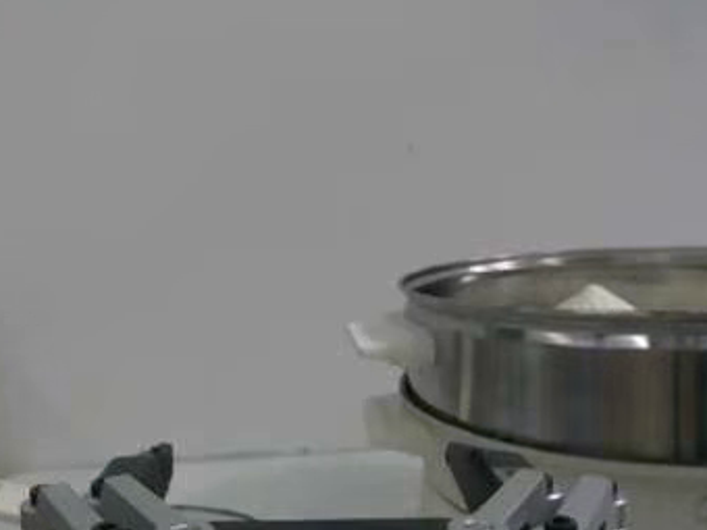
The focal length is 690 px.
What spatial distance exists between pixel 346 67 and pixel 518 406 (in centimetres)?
45.3

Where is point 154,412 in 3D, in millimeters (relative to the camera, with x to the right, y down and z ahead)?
(-221, 163, 732)

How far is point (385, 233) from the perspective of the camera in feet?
2.394

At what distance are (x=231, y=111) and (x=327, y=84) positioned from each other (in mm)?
101

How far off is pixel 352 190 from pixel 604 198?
0.858 feet

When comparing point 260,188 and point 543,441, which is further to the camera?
point 260,188

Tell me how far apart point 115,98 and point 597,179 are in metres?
0.506

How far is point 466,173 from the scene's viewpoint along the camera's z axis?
729 millimetres

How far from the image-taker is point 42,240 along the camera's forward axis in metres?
0.699

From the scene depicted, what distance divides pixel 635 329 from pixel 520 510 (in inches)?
6.86

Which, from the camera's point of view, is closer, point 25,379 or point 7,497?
point 7,497

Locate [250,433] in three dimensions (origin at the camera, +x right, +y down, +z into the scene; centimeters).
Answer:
(-11.6, 18.7, 74.4)

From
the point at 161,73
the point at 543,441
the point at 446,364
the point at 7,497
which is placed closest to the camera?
the point at 543,441

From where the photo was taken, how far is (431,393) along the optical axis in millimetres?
404

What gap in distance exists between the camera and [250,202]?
71.3 cm

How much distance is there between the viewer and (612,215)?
29.44 inches

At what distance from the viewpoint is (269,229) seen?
28.28 inches

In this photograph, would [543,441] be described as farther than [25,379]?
No

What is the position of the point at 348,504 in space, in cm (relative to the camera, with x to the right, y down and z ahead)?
(-0.6, 22.1, 62.6)

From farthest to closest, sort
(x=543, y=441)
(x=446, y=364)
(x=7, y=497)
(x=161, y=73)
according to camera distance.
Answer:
(x=161, y=73) → (x=7, y=497) → (x=446, y=364) → (x=543, y=441)

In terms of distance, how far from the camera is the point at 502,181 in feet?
2.407

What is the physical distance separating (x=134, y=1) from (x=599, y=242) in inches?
21.29

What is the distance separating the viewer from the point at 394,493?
25.57 inches
